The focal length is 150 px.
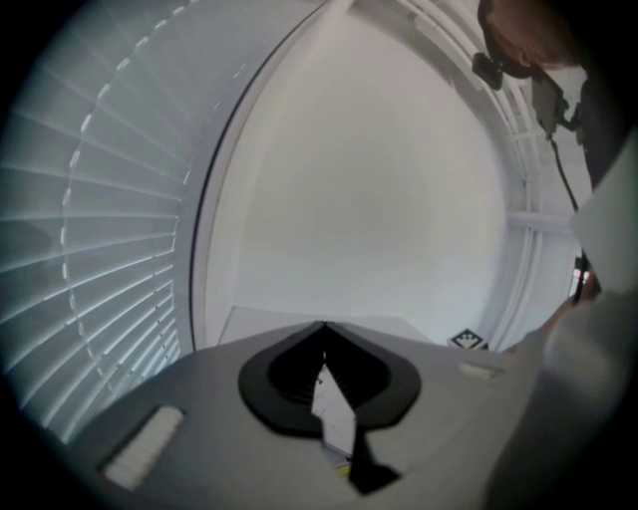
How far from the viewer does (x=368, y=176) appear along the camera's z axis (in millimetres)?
492

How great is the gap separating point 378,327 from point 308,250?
456mm

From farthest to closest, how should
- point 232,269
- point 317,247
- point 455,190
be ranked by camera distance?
point 455,190 > point 317,247 > point 232,269

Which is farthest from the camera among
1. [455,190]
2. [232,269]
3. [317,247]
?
[455,190]

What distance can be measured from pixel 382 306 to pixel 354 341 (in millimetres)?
642

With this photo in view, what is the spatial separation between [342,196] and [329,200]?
0.159ft

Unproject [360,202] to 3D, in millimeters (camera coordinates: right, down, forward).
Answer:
(144, -180, 506)

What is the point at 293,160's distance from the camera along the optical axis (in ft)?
1.401

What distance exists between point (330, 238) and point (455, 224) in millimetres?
743

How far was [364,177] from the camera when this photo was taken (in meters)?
0.490

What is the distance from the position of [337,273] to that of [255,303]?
315 millimetres

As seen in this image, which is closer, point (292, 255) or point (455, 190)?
point (292, 255)

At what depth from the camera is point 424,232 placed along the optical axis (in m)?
0.608

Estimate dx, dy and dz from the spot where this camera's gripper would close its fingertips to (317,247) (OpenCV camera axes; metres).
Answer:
(-0.015, -0.074, 0.397)

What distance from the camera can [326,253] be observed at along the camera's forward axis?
20.39 inches

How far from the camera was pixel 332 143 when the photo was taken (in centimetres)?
44.0

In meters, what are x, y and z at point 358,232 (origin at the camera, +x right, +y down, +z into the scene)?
(0.139, -0.076, 0.528)

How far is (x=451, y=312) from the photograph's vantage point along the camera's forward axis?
32.68 inches

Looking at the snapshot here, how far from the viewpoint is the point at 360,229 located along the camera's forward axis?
528mm

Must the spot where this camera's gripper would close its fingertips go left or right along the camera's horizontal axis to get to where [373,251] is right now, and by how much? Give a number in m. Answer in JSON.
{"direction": "right", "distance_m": 0.198}

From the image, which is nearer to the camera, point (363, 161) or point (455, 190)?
point (363, 161)

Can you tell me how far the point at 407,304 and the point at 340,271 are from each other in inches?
16.93

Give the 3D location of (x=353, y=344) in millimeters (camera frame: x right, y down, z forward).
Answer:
(19, 50, 75)

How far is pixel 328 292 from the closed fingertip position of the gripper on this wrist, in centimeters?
45.2

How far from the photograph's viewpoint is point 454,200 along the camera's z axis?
2.077ft

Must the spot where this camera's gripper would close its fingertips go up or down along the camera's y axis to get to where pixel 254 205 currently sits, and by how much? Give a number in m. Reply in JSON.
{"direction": "up", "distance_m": 0.201}

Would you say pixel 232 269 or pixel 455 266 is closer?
pixel 232 269
